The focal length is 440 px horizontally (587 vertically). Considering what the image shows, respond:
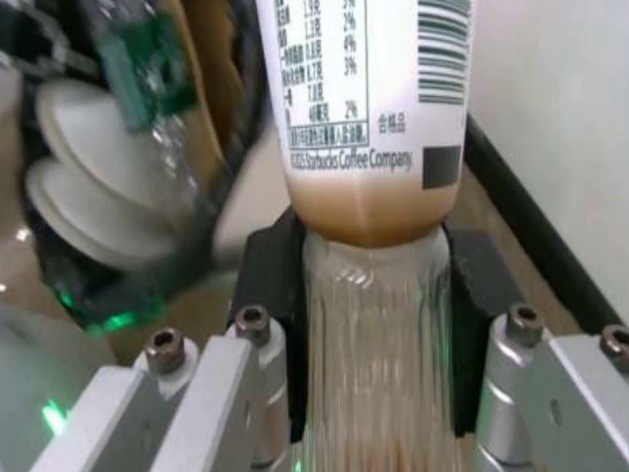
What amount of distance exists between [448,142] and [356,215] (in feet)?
0.078

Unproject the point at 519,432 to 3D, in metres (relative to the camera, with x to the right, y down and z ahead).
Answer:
(0.041, 0.030, 0.088)

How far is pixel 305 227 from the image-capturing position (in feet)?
0.373

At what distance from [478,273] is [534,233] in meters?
0.385

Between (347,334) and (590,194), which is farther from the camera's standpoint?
(590,194)

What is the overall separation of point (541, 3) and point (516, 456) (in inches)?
10.63

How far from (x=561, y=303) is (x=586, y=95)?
0.679ft

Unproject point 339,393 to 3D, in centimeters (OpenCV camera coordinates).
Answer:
(0.6, 2.8, 10.5)

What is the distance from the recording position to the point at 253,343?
0.284 ft

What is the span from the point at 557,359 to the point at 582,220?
0.342 m

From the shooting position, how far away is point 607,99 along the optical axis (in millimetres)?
275

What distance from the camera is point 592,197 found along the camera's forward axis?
1.096ft

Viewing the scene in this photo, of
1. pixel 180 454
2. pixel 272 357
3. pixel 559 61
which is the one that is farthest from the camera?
pixel 559 61

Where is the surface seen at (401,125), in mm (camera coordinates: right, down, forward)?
(18, -17, 91)

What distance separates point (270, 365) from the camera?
85 mm

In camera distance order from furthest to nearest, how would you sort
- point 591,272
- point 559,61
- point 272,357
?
point 591,272, point 559,61, point 272,357

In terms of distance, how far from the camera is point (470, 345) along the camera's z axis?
94 mm

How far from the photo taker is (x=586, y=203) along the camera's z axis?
34.5 centimetres

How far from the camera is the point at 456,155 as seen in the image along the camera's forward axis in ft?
0.327

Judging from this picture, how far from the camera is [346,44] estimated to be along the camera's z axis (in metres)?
0.089

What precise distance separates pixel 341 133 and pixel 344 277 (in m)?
0.026

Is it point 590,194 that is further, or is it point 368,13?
point 590,194

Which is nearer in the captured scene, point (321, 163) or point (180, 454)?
point (180, 454)
